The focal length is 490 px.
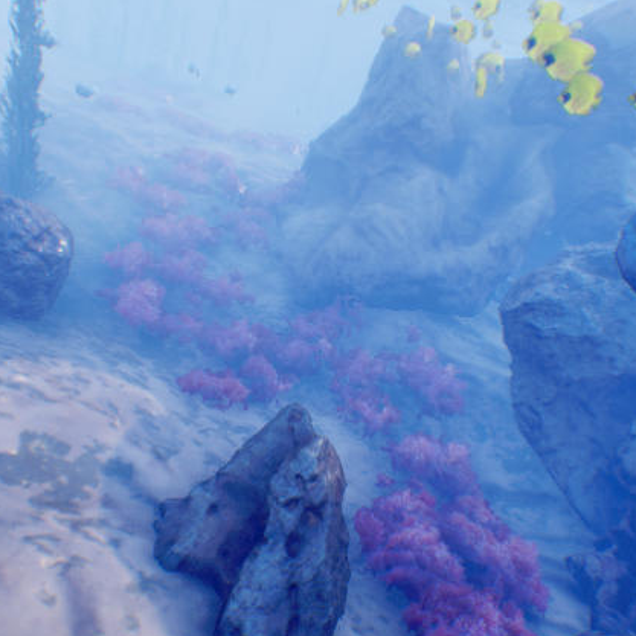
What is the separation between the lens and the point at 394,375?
12024 millimetres

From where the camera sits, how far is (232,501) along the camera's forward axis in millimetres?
5665

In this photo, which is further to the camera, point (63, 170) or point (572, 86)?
point (63, 170)

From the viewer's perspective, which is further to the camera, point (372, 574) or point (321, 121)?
point (321, 121)

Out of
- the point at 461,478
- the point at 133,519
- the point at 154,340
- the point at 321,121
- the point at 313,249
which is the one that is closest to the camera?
the point at 133,519

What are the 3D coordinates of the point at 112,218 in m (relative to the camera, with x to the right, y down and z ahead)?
(-6.37, -3.06, 14.96)

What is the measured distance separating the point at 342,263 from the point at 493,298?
6144mm

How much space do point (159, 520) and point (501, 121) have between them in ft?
49.9

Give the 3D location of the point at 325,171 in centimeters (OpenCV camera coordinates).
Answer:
(25, -517, 1718)

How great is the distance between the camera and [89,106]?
74.5 feet

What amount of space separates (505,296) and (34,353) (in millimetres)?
9079

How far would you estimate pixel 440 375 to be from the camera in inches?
456

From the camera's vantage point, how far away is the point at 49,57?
35.4 m

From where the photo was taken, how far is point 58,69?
102 ft

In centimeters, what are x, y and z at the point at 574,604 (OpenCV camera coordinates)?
(385, 432, 745)

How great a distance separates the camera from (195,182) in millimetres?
17892

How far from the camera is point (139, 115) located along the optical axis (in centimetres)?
2380

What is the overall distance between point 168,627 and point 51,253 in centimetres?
712

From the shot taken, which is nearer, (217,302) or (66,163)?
(217,302)

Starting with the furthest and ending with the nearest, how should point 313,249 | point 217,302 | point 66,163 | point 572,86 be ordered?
1. point 66,163
2. point 313,249
3. point 217,302
4. point 572,86

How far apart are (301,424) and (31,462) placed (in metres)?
3.02

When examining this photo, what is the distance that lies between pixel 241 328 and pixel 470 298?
22.1ft

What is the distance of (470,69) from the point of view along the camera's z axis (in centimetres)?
1667
